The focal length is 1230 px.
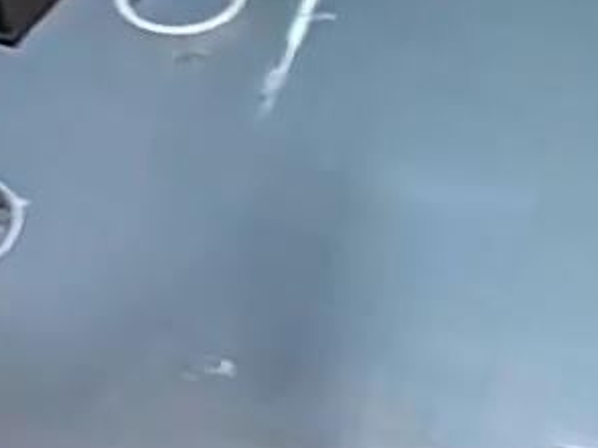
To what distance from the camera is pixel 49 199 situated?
0.829 metres

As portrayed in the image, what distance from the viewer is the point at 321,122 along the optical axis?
34.38 inches

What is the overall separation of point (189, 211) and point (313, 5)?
22.1 cm

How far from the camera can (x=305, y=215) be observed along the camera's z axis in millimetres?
818

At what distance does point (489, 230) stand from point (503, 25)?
207 mm

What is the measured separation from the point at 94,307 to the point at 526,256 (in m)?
0.266

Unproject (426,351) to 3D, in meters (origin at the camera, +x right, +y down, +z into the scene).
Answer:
(0.077, 0.077, 0.748)

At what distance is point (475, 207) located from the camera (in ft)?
2.682

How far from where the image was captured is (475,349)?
74.8 cm

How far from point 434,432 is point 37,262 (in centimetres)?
26.7

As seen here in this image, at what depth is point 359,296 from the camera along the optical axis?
0.776 metres

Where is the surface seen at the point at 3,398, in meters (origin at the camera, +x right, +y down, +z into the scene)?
(-0.157, 0.093, 0.711)

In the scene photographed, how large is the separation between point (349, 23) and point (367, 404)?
1.093ft

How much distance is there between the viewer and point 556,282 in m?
0.769

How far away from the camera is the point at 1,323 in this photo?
757 mm

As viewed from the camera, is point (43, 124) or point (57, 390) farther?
point (43, 124)

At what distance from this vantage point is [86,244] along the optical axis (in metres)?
0.803

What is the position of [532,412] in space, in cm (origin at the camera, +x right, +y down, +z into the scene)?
(13.5, 11.0, 71.3)

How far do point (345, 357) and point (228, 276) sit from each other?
0.299ft
